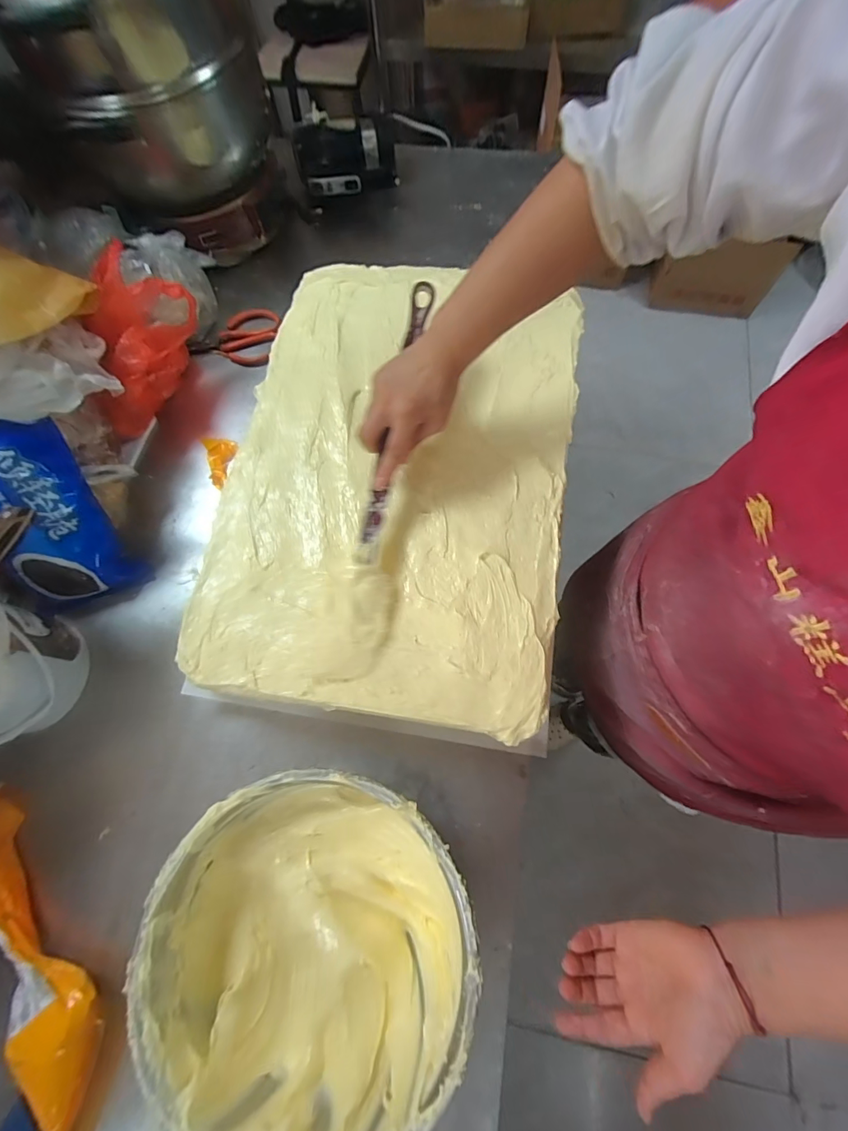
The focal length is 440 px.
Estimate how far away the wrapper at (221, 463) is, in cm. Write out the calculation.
Opposite edges: (220, 438), (220, 490)
Physical size ≈ 7.0 cm
Size in the image = 490 − 438 = 52 px
Depth = focal length × physical size ÷ size in the image = 440 × 7.0 ÷ 52 = 59.2 cm
